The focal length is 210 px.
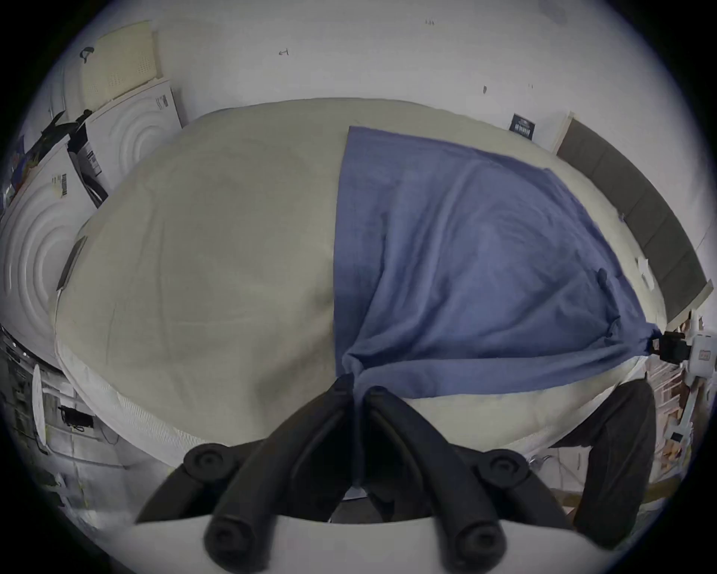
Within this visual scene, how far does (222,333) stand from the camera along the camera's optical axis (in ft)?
0.513

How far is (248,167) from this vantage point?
0.282 m

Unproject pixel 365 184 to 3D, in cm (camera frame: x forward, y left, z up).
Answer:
(24.2, -0.8, 12.8)

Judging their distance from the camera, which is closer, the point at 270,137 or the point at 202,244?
the point at 202,244

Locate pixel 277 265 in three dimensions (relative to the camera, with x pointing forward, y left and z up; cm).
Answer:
(18.8, 7.6, 2.1)

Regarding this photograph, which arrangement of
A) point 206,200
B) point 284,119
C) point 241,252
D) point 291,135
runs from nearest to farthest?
point 241,252, point 206,200, point 291,135, point 284,119

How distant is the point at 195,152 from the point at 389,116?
547 mm

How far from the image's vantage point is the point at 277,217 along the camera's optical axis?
22.0 centimetres

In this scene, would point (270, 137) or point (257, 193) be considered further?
point (270, 137)

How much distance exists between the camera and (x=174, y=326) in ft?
0.497

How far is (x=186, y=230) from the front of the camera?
21.0 centimetres

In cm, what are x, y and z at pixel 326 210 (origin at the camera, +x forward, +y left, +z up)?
(22.8, 3.7, 8.8)

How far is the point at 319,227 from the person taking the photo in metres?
0.214

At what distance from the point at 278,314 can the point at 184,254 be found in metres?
0.151

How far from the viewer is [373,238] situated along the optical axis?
0.676 ft

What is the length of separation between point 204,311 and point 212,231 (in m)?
0.104

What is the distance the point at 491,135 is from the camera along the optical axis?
57.2 cm

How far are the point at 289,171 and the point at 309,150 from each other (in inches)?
3.10

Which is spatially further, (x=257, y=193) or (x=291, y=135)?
(x=291, y=135)

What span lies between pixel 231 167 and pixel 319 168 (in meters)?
0.167

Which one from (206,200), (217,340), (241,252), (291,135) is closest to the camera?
(217,340)

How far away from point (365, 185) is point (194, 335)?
248mm

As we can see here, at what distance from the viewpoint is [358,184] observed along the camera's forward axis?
0.794ft
